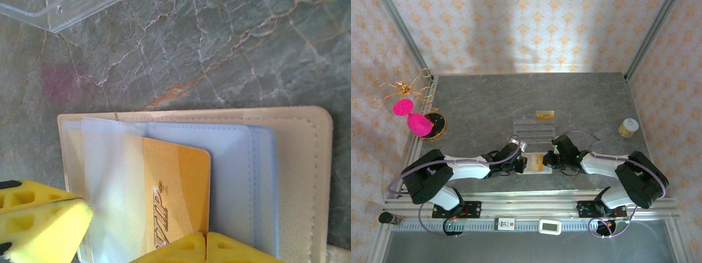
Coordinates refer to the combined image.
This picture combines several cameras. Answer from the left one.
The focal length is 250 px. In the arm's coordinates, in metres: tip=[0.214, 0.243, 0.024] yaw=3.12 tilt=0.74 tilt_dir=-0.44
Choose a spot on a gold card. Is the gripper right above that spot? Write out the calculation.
Gold card: at (176, 185)
Spot straight below the gripper: (223, 236)
Gap right in the image ≈ -0.018 m
Gap up in the image ≈ 0.019 m
Image right, in the arm's axes = (cos(yaw), sin(yaw)) = (cos(3.12), sin(3.12)) = (-1.000, 0.022)
Image up, in the arm's axes = (-sin(yaw), cos(yaw)) = (-0.022, -1.000)
Move = gap right × image right + gap up × image up = -0.018 × (-1.000, 0.022) + 0.019 × (-0.022, -1.000) = (0.018, -0.019) m
New position = tip + move = (0.214, 0.243) + (0.018, -0.019) = (0.232, 0.224) m
Distance to move = √(0.018² + (-0.019)²) = 0.026 m
Lined up (within 0.02 m)? 0.026 ≥ 0.02, so no
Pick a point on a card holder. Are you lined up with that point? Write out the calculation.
Card holder: at (301, 179)
Spot straight below the gripper: (223, 236)
Gap right in the image ≈ 0.029 m
Gap up in the image ≈ 0.029 m
Image right, in the arm's axes = (cos(yaw), sin(yaw)) = (cos(3.12), sin(3.12)) = (-1.000, 0.022)
Image up, in the arm's axes = (-sin(yaw), cos(yaw)) = (-0.022, -1.000)
Move = gap right × image right + gap up × image up = 0.029 × (-1.000, 0.022) + 0.029 × (-0.022, -1.000) = (-0.030, -0.028) m
New position = tip + move = (0.214, 0.243) + (-0.030, -0.028) = (0.184, 0.215) m
Distance to move = √((-0.030)² + (-0.028)²) = 0.041 m
Lined up (within 0.02 m)? 0.041 ≥ 0.02, so no
